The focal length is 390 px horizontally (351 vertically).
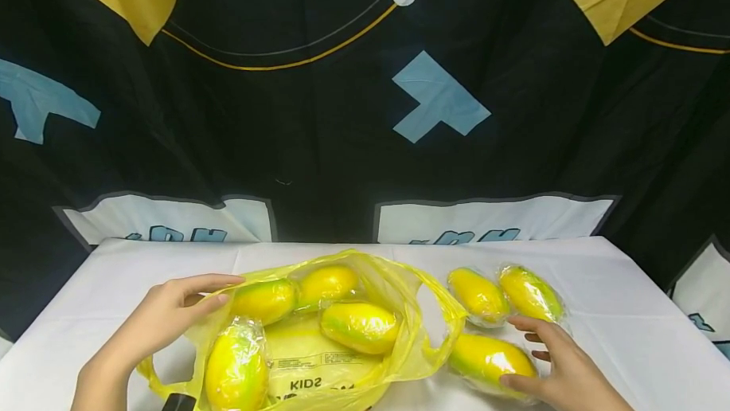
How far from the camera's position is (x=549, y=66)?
20.81 inches

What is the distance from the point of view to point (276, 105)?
0.524m

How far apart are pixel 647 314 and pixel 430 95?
20.39 inches

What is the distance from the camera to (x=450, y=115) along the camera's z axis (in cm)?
55.7

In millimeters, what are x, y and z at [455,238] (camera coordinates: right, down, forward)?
(172, 70, 754)

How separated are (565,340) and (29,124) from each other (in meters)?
0.711

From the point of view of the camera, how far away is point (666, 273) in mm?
785

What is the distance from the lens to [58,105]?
1.655ft

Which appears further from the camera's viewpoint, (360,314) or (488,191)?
(488,191)

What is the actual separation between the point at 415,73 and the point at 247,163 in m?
0.297

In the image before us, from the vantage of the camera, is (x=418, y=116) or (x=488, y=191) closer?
(x=418, y=116)

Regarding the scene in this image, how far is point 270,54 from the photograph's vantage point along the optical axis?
0.470 m

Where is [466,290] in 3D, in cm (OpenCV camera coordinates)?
(14.8, 13.8, 58.4)

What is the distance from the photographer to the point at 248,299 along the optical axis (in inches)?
20.60

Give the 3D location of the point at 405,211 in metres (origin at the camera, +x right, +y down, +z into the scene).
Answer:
(0.072, 0.011, 0.699)

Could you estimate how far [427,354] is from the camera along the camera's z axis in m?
0.465

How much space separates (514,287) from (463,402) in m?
0.196

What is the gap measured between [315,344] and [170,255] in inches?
13.07

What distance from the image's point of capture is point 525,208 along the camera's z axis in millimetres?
710

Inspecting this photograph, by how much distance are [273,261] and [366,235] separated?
0.577ft
